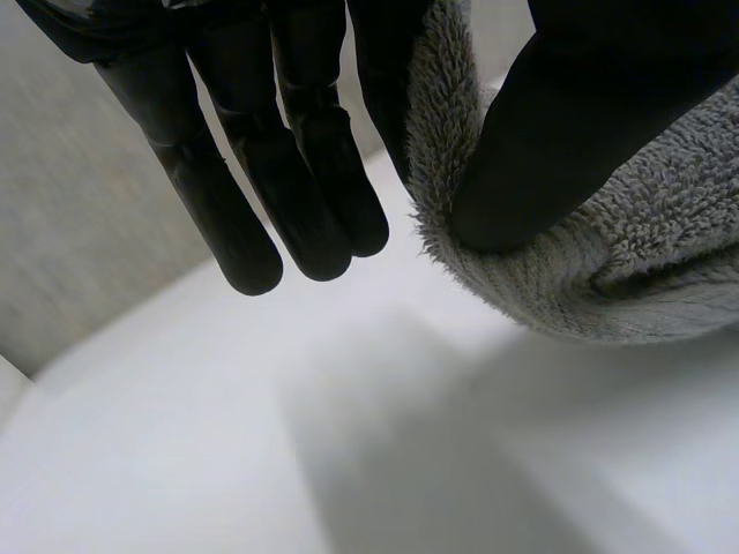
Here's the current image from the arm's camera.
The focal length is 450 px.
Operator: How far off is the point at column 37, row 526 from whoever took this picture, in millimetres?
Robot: 298
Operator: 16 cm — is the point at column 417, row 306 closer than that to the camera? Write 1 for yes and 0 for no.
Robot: 0
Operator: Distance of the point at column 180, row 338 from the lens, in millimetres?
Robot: 456
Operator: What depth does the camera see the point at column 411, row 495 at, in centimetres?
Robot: 19
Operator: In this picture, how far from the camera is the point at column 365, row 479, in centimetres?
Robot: 20
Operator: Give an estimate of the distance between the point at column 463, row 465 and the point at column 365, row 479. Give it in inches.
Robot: 2
